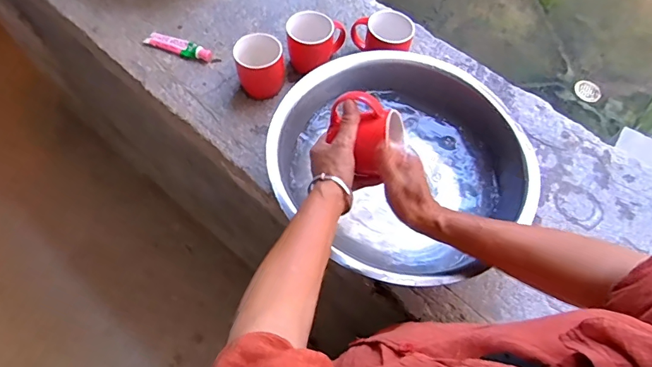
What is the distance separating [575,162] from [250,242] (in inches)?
28.76

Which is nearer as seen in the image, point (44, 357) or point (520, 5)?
point (44, 357)

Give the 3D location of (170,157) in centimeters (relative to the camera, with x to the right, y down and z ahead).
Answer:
(-35.7, -5.9, 101.0)

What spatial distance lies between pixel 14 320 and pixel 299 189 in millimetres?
1193

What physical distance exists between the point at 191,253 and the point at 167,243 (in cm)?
8.8

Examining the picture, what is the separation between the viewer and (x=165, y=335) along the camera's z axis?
1301mm

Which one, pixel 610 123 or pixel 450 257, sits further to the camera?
pixel 610 123

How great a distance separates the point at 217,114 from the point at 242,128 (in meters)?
0.052

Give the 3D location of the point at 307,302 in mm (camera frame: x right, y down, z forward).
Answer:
(-17, 109, 401)

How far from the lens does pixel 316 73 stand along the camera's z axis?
64.5 centimetres

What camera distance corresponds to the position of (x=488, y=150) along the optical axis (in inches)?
26.51

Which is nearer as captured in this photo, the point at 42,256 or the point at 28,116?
the point at 42,256

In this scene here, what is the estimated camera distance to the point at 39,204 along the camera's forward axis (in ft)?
5.003

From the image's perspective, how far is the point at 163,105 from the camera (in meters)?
0.763

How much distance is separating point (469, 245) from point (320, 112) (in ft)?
1.006

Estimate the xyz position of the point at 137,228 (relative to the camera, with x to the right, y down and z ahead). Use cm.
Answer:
(-62.8, 15.0, 146.1)

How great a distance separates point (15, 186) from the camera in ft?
5.178

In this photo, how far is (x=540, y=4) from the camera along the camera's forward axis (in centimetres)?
225.2

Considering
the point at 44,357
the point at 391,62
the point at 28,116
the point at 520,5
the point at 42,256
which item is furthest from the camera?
the point at 520,5

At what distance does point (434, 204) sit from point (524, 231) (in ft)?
0.317

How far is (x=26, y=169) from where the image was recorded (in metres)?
1.609

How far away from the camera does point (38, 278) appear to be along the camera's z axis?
137.8 cm

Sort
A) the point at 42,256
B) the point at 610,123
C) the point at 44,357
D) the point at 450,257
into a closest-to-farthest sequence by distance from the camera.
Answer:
the point at 450,257, the point at 44,357, the point at 42,256, the point at 610,123
